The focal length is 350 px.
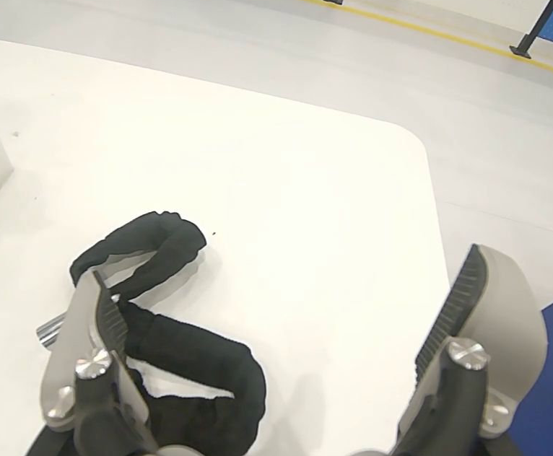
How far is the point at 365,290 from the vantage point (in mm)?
312

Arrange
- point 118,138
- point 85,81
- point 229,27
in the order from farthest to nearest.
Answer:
point 229,27, point 85,81, point 118,138

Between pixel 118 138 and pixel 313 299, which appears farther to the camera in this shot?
pixel 118 138

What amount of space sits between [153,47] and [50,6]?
81.5 centimetres

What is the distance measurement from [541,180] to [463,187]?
454 millimetres

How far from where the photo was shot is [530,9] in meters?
2.438

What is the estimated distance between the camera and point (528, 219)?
1.445 meters

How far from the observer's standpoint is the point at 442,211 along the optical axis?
4.579 ft

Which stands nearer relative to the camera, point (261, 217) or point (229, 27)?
point (261, 217)

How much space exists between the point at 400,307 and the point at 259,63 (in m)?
1.899

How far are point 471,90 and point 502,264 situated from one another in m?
2.446

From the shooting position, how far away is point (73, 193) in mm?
327

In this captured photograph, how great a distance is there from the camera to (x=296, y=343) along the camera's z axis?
0.886ft

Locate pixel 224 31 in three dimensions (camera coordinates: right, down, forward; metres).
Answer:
(-0.296, -1.194, 2.122)

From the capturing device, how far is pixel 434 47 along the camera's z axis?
7.954ft

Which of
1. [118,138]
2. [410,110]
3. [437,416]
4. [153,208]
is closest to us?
[437,416]

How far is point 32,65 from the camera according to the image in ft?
1.474

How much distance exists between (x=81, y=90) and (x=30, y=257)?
255mm

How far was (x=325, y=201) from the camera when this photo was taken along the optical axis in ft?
1.236

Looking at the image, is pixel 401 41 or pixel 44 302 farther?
pixel 401 41

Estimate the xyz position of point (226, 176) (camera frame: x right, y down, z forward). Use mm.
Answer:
(-50, -57, 376)

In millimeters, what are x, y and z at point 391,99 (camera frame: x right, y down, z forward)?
(631, -693, 1901)

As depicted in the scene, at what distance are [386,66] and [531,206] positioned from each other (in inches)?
46.38
